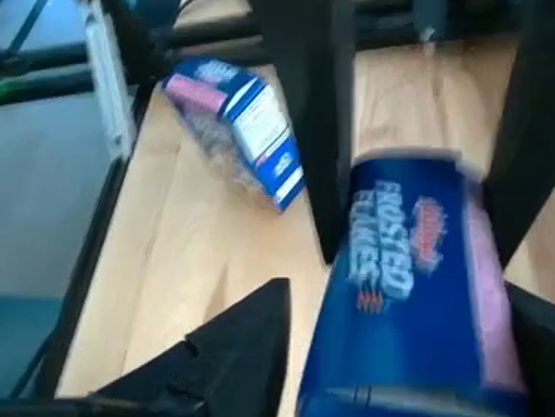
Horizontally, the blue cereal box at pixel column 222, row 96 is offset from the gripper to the left.
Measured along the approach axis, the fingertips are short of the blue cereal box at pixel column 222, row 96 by 235 mm.
